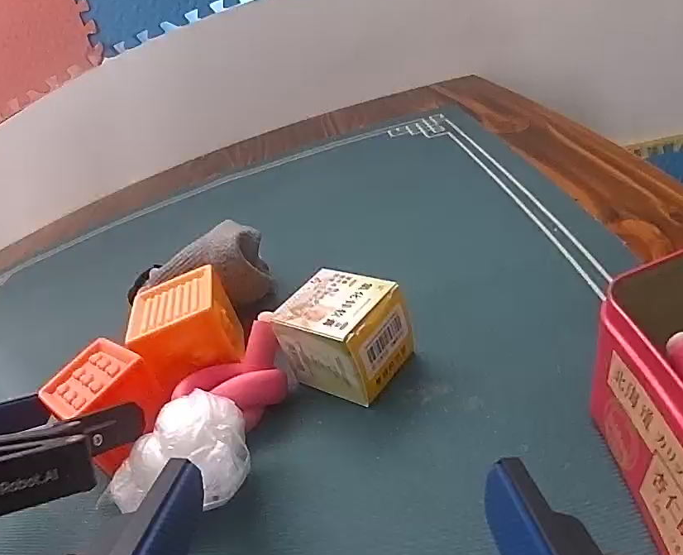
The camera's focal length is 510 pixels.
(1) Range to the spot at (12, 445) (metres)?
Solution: Maybe 0.151m.
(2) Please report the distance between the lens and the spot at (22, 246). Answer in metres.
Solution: Its depth is about 0.786m.
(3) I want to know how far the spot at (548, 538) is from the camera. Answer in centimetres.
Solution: It's about 7.6cm away.
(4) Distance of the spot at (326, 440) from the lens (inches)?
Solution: About 9.0in.
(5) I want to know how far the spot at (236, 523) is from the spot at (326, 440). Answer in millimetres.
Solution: I'd say 58mm.
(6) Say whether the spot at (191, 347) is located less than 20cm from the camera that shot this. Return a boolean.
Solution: False
